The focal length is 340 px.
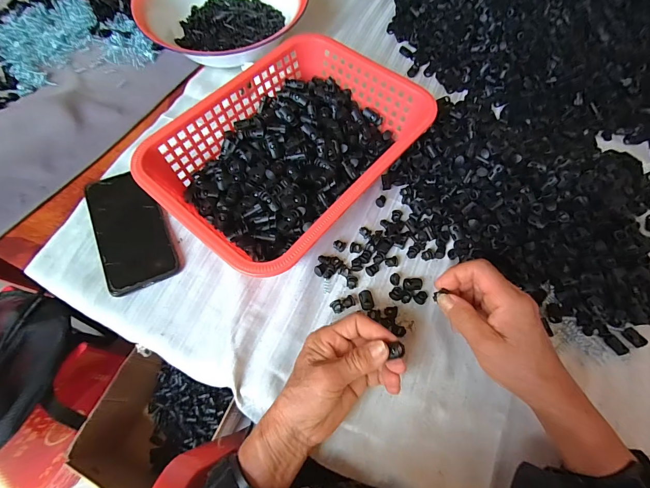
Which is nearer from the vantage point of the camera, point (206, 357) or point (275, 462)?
point (275, 462)

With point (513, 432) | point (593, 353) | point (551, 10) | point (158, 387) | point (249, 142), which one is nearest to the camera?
point (513, 432)

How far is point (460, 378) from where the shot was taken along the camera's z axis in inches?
12.98

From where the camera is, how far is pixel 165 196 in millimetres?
336

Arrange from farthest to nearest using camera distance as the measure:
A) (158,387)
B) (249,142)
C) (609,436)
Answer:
(158,387), (249,142), (609,436)

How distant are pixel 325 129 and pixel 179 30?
0.327 meters

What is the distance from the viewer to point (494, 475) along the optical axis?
292 mm

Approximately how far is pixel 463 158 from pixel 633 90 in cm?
26.8

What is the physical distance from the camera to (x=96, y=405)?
61.8 centimetres

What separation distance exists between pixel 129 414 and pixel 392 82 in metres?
0.789

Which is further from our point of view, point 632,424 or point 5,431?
point 5,431

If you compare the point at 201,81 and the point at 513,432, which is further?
the point at 201,81

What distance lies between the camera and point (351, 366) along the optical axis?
0.272 m

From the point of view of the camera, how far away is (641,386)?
1.082ft

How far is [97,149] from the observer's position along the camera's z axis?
1.516 feet

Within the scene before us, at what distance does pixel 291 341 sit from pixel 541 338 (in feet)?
0.716

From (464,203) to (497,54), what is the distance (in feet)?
0.851

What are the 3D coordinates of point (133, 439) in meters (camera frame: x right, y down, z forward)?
(-0.404, 0.411, 0.714)

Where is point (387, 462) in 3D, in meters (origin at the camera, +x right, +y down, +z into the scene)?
(0.056, 0.195, 0.302)

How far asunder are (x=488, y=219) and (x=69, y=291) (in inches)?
18.36

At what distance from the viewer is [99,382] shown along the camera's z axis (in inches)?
24.10

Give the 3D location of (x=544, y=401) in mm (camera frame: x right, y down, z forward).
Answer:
(165, 118, 254)

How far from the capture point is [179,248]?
395mm
